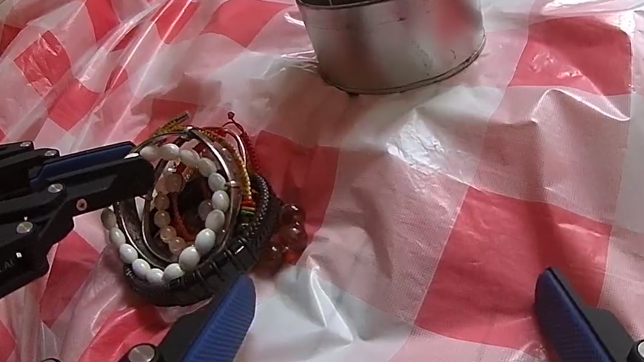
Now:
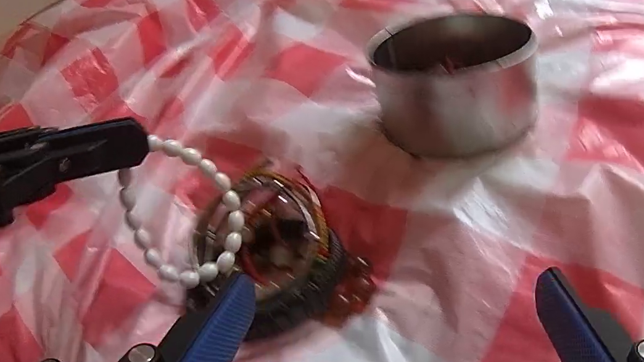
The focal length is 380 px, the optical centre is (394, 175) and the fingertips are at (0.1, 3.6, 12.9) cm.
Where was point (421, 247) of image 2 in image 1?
[352, 187]
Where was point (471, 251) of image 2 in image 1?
[403, 187]
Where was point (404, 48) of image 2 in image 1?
out of view
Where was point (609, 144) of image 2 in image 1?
[560, 66]
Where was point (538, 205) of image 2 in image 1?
[479, 133]
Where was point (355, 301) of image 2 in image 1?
[286, 251]
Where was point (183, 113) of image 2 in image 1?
[128, 80]
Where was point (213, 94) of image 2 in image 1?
[158, 58]
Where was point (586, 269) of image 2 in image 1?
[537, 204]
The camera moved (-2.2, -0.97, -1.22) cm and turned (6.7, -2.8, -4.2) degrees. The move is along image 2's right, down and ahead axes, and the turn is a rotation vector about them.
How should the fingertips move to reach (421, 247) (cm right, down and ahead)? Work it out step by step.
Match in image 1: (352, 187)
Lens distortion: small
With the camera's turn undone = (352, 187) rotated by (-6.7, 2.8, 4.2) degrees = (368, 229)
Shift in x = 368 - 421 = -53 px
Pixels from centre = 368 - 394 = -26 px
Depth = (focal length * move right - pixels from centre * move ahead) / shift = (380 * (-2.2) - (-26) * (-1.22)) / (-53) = (-836 - 31.72) / (-53) = -867.72 / (-53) = 16.4 cm
Right of the camera = (x - centre x) * depth / focal length = (421 - 394) * 16.4 / 380 = 1.2 cm
Down from the camera = (y - centre y) * depth / focal length = (247 - 175) * 16.4 / 380 = 3.1 cm
Offset = (right, down, depth) - fingertips = (1.2, 3.1, 16.4) - (0.1, 3.6, 12.9) = (1.1, -0.5, 3.5) cm
Would closing now pinch that exact spot? no
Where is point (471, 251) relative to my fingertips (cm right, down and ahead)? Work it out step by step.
Match in image 1: (403, 187)
Lens distortion: small
With the camera's turn undone = (403, 187) rotated by (-6.7, 2.8, 4.2) degrees = (419, 233)
Shift in x = 419 - 471 = -52 px
Pixels from centre = 419 - 394 = 25 px
Depth = (focal length * move right - pixels from centre * move ahead) / shift = (380 * (-2.2) - 25 * (-1.22)) / (-52) = (-836 - (-30.5)) / (-52) = -805.5 / (-52) = 15.5 cm
Right of the camera: about 3.3 cm
Down from the camera: about 3.2 cm
Offset = (right, down, depth) - fingertips = (3.3, 3.2, 15.5) - (0.1, 3.6, 12.9) = (3.2, -0.4, 2.6) cm
Would closing now pinch that exact spot? no
